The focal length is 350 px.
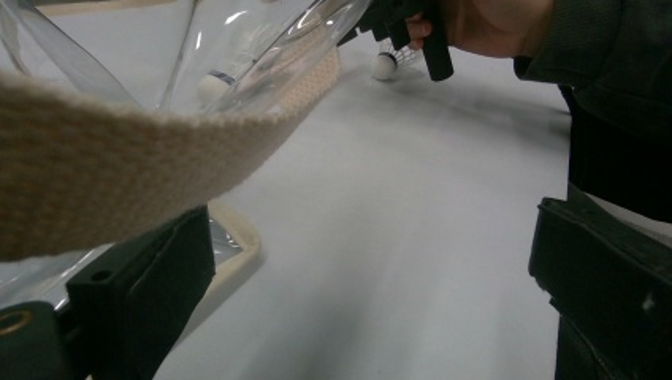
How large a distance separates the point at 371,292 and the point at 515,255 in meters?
0.10

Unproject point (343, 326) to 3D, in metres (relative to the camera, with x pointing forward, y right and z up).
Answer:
(0.153, 0.003, -0.061)

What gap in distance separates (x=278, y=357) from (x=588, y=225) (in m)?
0.12

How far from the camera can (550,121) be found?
374mm

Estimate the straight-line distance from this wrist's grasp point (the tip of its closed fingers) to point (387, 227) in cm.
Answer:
9.6

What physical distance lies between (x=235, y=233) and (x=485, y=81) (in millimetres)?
381

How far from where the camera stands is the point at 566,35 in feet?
0.93

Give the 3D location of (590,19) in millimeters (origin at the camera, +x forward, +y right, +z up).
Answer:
(276, 205, 138)

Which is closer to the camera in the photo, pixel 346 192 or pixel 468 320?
pixel 468 320

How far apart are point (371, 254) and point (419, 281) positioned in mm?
28

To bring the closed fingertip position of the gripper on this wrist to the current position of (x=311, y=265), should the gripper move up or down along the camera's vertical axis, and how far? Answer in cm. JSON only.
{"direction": "down", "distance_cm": 3.0}

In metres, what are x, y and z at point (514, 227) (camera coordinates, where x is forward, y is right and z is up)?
(0.228, 0.118, -0.024)

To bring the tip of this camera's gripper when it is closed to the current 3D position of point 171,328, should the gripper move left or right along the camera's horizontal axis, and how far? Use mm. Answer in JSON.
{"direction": "left", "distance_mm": 44}

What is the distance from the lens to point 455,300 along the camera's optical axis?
0.575 ft

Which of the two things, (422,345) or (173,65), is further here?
(173,65)

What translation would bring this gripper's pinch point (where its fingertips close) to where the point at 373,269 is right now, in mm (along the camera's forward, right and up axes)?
(67, 10, -34)

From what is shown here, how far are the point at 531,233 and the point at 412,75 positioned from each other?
9.32 inches

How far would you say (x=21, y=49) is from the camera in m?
0.29

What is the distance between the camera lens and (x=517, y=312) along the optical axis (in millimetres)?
176

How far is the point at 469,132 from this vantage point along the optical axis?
12.58 inches

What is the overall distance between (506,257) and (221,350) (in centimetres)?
16.5

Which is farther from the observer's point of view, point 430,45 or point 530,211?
point 430,45

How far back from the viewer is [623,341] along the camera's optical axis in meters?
0.07

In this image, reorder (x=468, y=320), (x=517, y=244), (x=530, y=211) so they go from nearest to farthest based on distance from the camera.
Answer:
(x=468, y=320) → (x=517, y=244) → (x=530, y=211)

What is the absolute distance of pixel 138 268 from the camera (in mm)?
61

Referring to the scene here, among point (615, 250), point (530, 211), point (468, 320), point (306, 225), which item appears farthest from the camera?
point (530, 211)

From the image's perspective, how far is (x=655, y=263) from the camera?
0.214 ft
